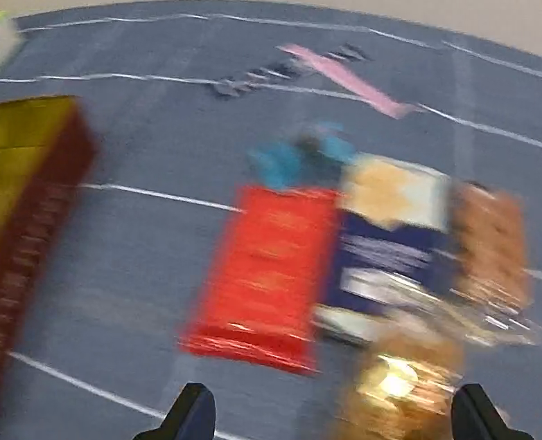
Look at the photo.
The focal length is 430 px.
- the navy pack near (x=383, y=246) to the red bar near (x=265, y=267) dist: 6.1 cm.
- the red bar near (x=265, y=267) depth: 21.2 cm.
- which farther the navy pack near (x=383, y=246) or the surface at (x=430, y=23): The surface at (x=430, y=23).
- the surface at (x=378, y=58) depth from viewpoint: 35.5 cm.
- which farther the surface at (x=81, y=229) or the surface at (x=521, y=331): The surface at (x=81, y=229).
